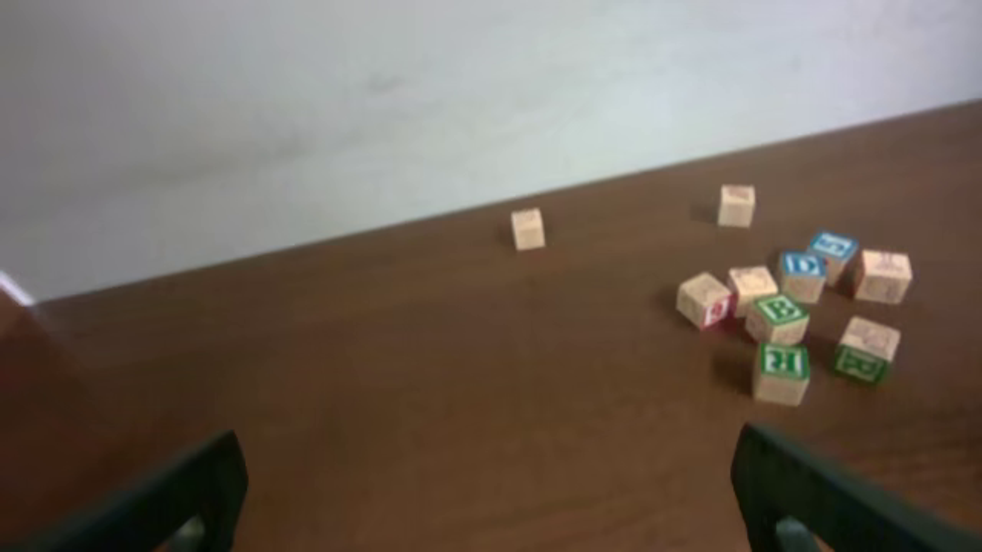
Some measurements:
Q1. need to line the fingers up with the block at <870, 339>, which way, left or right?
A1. right

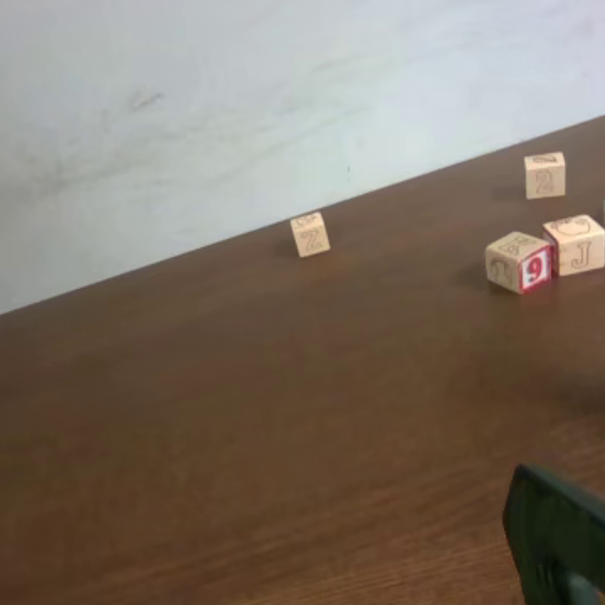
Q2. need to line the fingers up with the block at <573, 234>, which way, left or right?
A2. right

